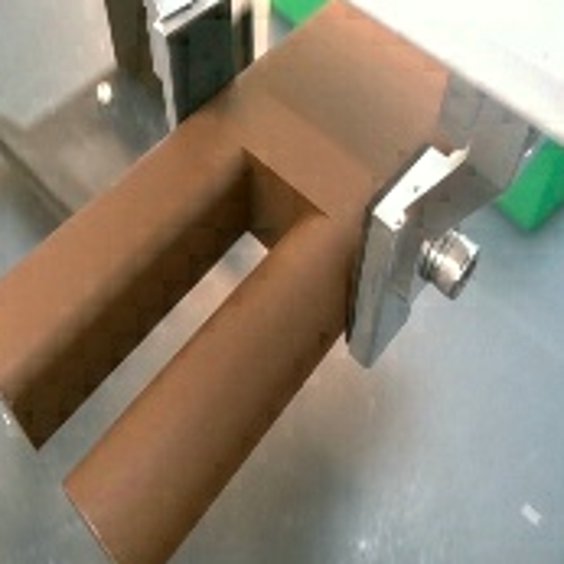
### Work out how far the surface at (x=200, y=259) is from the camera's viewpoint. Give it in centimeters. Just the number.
14.1

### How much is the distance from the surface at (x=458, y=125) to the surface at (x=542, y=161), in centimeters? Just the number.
18.0

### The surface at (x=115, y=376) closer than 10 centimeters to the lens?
no

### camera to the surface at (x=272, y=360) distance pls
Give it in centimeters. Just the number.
11.4

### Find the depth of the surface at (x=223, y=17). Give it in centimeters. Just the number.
14.7

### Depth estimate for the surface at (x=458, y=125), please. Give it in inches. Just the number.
4.1

